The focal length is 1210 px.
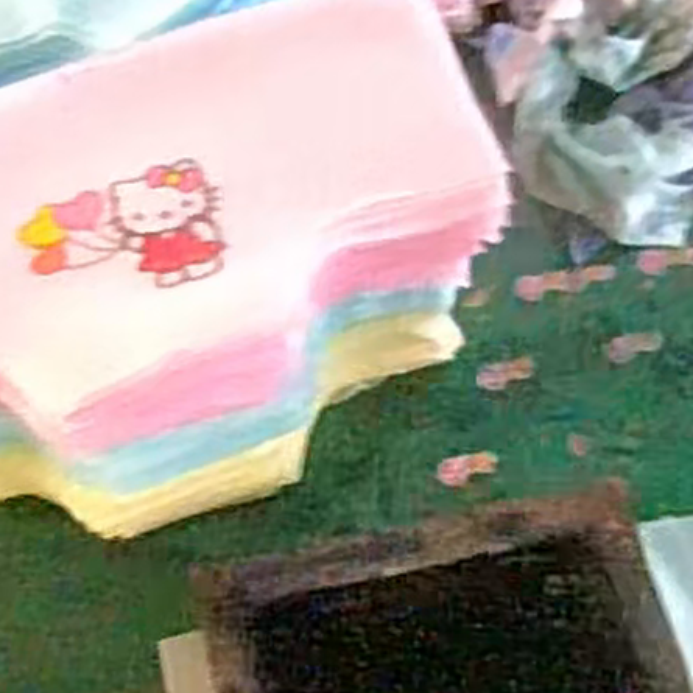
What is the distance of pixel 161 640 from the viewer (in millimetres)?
630

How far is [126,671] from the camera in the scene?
63.9 cm

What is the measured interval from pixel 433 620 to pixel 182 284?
228mm

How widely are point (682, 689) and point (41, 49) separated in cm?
47.9

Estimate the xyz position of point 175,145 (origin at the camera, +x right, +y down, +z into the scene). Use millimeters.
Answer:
(-77, -90, 542)

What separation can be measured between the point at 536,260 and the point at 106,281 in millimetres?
320

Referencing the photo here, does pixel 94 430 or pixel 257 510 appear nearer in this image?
pixel 94 430

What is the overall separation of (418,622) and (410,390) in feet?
0.469

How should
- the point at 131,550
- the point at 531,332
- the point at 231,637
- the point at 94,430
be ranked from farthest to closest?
the point at 531,332 > the point at 131,550 > the point at 231,637 > the point at 94,430

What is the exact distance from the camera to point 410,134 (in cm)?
54.1

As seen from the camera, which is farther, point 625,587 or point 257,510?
point 257,510

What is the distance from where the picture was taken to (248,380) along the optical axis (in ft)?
1.715

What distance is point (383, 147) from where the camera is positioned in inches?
21.12

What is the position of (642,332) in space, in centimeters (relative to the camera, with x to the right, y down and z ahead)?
(17.2, -0.8, 72.1)

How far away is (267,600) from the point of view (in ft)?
1.973

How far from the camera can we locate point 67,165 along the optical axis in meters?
0.537

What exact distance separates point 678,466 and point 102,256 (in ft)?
1.175

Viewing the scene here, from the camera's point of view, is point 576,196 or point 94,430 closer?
point 94,430

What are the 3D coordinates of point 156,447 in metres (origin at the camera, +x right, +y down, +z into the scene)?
(-0.086, 0.046, 0.541)

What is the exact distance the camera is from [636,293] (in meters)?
0.735

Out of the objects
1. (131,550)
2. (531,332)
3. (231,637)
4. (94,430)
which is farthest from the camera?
(531,332)

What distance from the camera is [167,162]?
1.766ft

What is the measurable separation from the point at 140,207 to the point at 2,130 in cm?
7.8
